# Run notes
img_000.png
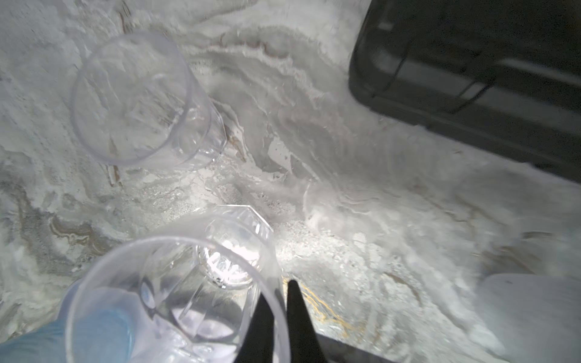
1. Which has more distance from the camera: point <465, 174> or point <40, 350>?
point <465, 174>
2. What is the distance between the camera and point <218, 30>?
9.1 inches
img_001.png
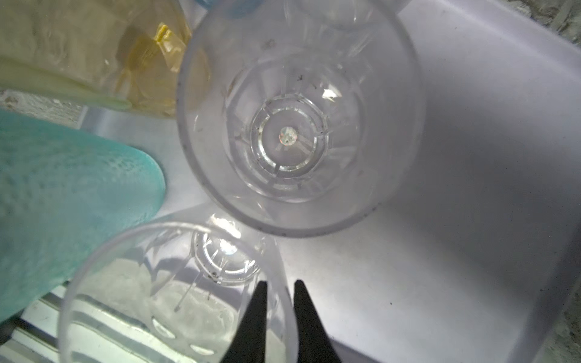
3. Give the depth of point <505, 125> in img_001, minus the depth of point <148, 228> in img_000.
-1.9 inches
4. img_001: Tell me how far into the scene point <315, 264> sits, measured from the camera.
6.4 inches
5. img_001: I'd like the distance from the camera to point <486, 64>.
6.2 inches
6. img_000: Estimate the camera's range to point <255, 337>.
2.5 inches
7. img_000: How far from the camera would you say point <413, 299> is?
7.1 inches
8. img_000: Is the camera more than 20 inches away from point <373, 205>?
no
